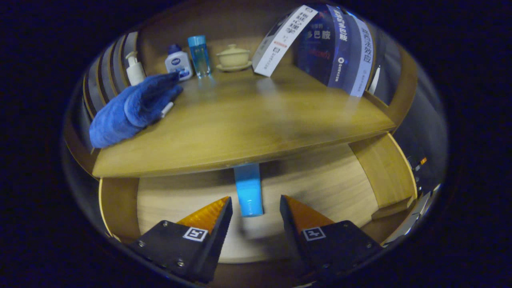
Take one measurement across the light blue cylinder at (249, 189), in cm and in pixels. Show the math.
True span ≈ 3.5 cm
Edges: (236, 191), (261, 189)
Apparent span = √((261 - 236)² + (191 - 189)²) = 25 px
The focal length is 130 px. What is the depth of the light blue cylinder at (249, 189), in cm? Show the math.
Distance from the camera = focal length · true span / apparent span = 130 · 3.5 / 25 = 18.2 cm
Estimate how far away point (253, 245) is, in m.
0.139
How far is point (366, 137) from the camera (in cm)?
12.1
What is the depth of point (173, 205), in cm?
17.0
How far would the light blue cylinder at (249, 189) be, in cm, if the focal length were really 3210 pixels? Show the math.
Distance from the camera = focal length · true span / apparent span = 3210 · 3.5 / 25 = 449.4 cm
